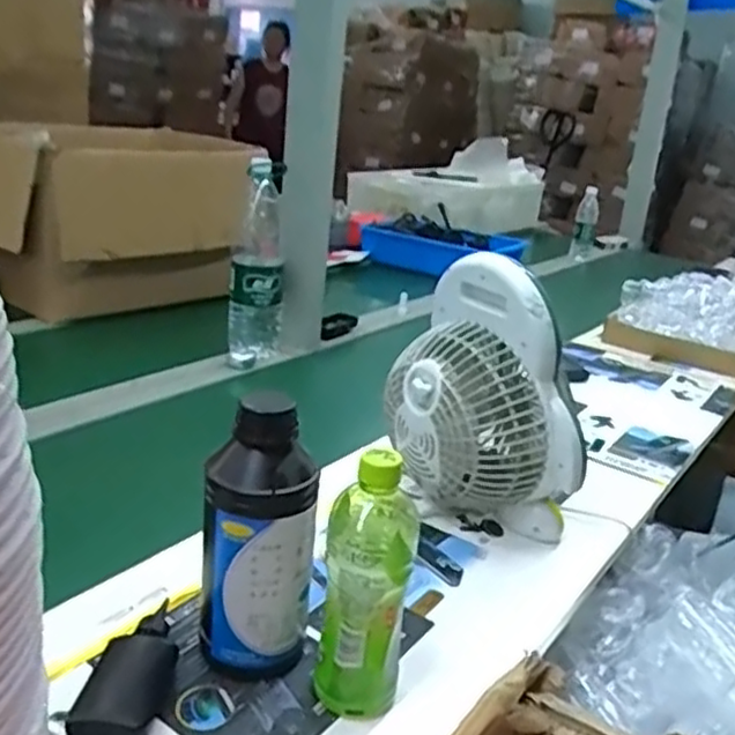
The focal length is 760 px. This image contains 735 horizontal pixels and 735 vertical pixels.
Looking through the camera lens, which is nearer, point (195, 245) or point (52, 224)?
point (52, 224)

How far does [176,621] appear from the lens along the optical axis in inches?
25.85

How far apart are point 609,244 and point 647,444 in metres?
1.70

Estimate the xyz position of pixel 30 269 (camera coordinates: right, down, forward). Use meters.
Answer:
(-0.553, -0.160, 1.249)

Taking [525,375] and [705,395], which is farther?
[705,395]

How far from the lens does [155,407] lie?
1.09m

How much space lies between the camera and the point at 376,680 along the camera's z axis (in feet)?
1.84

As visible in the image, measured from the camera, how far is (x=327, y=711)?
573 mm

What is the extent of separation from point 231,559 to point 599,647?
446 mm

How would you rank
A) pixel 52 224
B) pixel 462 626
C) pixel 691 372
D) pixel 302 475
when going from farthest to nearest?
pixel 691 372
pixel 52 224
pixel 462 626
pixel 302 475

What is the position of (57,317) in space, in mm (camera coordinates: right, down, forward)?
(-595, -96, 1459)

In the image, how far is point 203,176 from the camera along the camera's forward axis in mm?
1339

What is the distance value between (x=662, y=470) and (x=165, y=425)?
69.6 cm

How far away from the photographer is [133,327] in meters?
1.47

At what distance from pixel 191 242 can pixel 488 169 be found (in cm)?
143.8

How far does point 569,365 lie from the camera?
1.36 metres

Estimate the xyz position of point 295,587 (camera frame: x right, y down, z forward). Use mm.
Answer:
(-55, 168, 581)

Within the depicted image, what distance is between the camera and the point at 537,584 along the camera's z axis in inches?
29.92

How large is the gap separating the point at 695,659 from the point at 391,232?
1.53m

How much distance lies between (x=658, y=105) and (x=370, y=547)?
8.228 ft

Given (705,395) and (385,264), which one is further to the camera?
(385,264)

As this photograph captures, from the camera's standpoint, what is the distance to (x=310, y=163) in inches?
48.10

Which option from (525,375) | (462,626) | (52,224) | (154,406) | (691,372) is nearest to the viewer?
(462,626)
